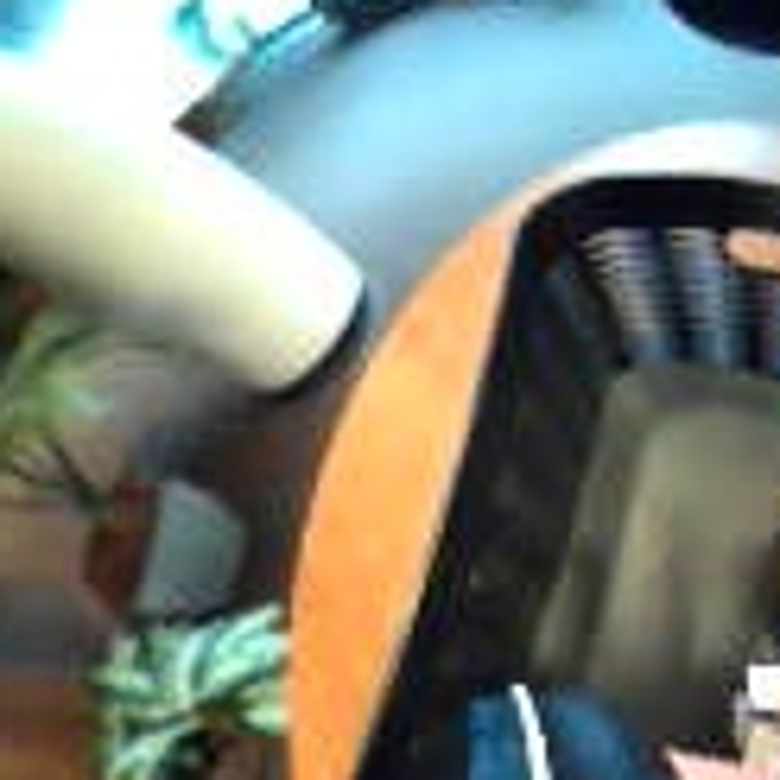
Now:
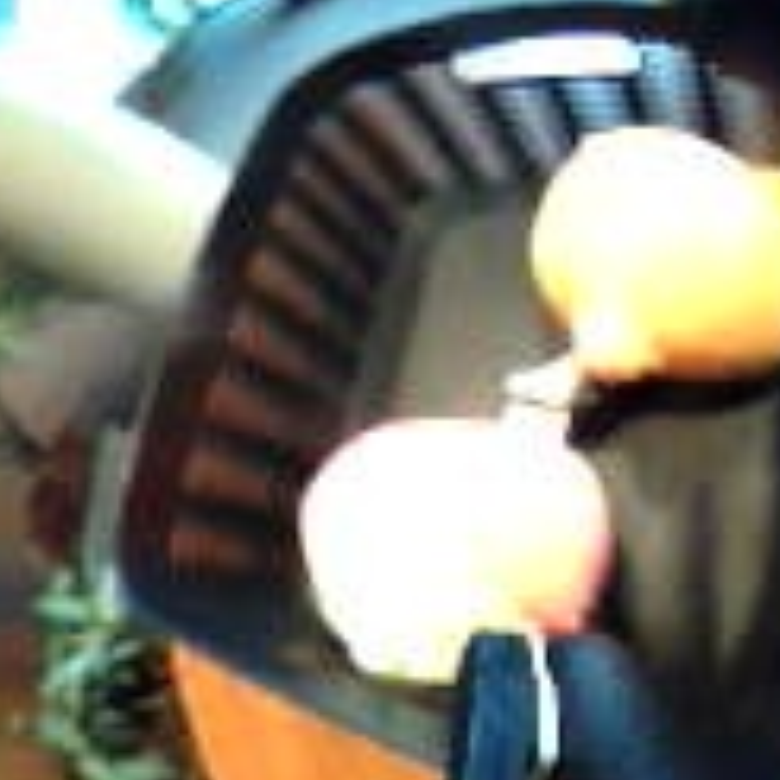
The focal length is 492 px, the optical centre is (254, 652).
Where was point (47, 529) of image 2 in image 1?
[104, 579]
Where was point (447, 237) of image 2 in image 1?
[662, 427]
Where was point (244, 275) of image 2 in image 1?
[479, 486]
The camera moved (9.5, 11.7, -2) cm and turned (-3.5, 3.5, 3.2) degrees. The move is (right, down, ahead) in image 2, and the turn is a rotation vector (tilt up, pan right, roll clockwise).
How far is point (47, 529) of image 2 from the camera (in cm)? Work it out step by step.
In image 1: (104, 579)
Lens distortion: too large to triangulate
Depth ≈ 177.4 cm
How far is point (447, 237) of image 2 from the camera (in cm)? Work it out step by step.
In image 1: (662, 427)
Lens distortion: too large to triangulate
Depth ≈ 25.5 cm
